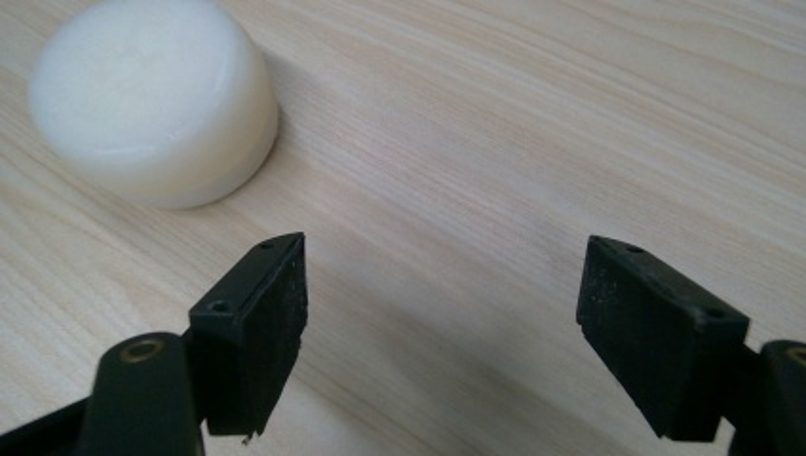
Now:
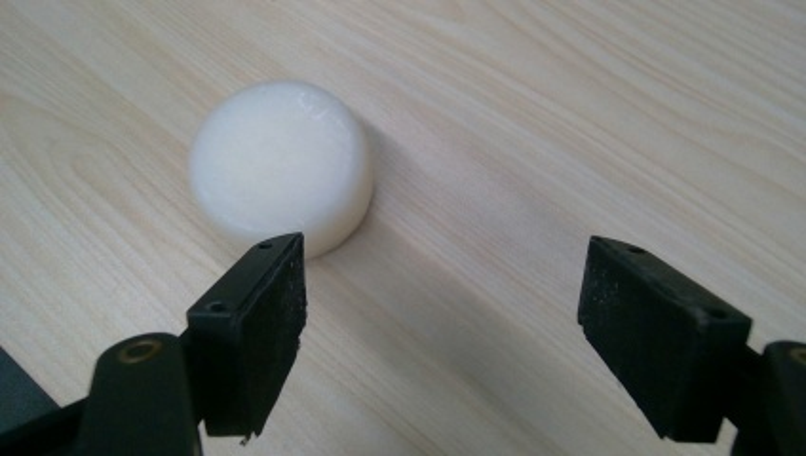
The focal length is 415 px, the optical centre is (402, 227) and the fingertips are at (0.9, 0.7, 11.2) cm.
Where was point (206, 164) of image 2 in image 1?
[50, 89]
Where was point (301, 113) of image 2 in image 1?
[174, 17]
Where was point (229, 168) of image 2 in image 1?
[77, 86]
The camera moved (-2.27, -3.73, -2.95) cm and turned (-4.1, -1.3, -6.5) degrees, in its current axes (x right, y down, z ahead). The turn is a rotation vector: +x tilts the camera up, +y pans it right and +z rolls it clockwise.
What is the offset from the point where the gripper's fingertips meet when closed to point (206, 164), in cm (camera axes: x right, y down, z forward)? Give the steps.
Same point in image 1: (50, 89)
Lens distortion: small
Corrected for the turn = (50, 89) rotated by (4.1, 1.3, 6.5) degrees = (75, 19)
Shift in y = 19 − 164 = -145 px
Pixels from centre = 19 − 227 = -208 px
Depth = (focal length × move down − pixels from centre × move ahead) / shift = (415 × (-3.73) − (-208) × (-2.95)) / (-145) = (-1547.95 − 613.6) / (-145) = -2161.55 / (-145) = 14.9 cm
Right of the camera = (x − centre x) × depth / focal length = (206 − 402) × 14.9 / 415 = -7.0 cm
Down from the camera = (y − centre y) × depth / focal length = (164 − 227) × 14.9 / 415 = -2.3 cm
From the fingertips = (right, down, depth) − fingertips = (-7.0, -2.3, 14.9) − (0.9, 0.7, 11.2) = (-7.9, -3.0, 3.7) cm
Would the fingertips close on that exact spot? no
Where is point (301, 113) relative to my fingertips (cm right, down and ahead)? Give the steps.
Same point in image 1: (174, 17)
Lens distortion: small
Corrected for the turn = (174, 17) rotated by (4.1, 1.3, 6.5) degrees = (204, -44)
Shift in y = -44 − 113 = -157 px
Pixels from centre = -44 − 227 = -271 px
Depth = (focal length × move down − pixels from centre × move ahead) / shift = (415 × (-3.73) − (-271) × (-2.95)) / (-157) = (-1547.95 − 799.45) / (-157) = -2347.4 / (-157) = 15.0 cm
Right of the camera = (x − centre x) × depth / focal length = (301 − 402) × 15.0 / 415 = -3.7 cm
Down from the camera = (y − centre y) × depth / focal length = (113 − 227) × 15.0 / 415 = -4.1 cm
From the fingertips = (right, down, depth) − fingertips = (-3.7, -4.1, 15.0) − (0.9, 0.7, 11.2) = (-4.6, -4.8, 3.8) cm
Would the fingertips close on that exact spot? no
